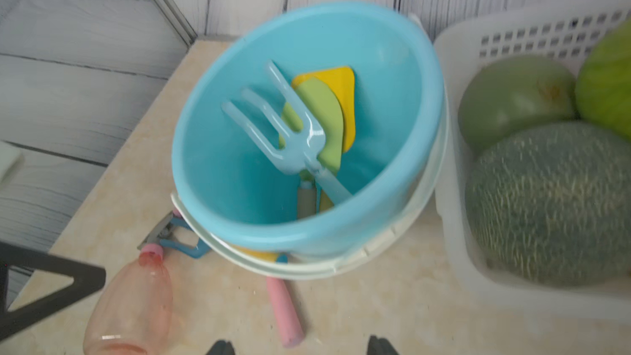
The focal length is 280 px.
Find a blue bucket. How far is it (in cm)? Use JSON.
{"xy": [407, 89], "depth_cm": 22.9}
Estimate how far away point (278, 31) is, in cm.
27.0
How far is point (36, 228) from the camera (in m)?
0.557
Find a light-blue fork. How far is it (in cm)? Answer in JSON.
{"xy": [297, 158], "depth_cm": 29.5}
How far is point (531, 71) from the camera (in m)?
0.254
